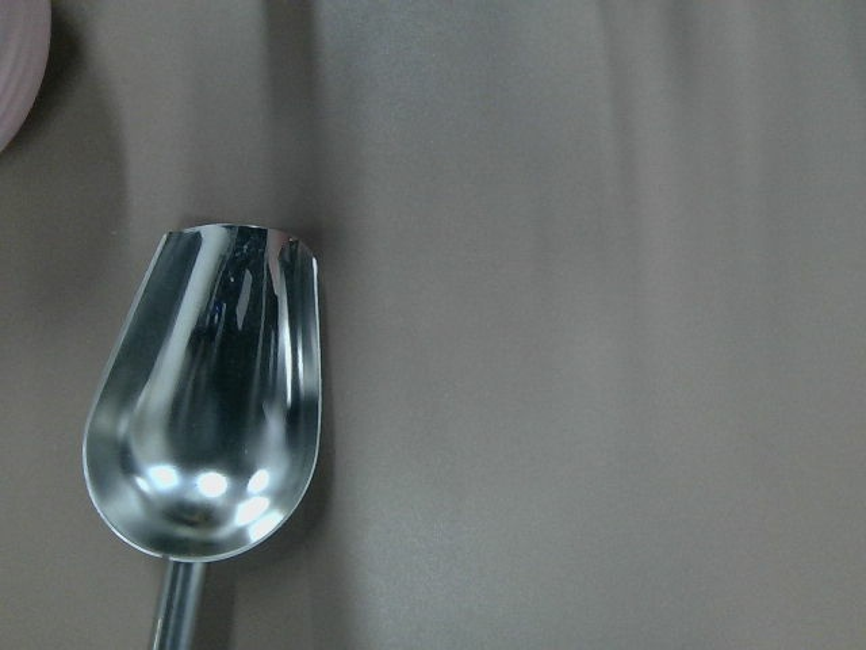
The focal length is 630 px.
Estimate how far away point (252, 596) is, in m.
0.303
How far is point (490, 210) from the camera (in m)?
0.301
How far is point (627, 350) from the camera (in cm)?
30.5
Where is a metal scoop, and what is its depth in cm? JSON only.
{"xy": [203, 429], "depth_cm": 26.6}
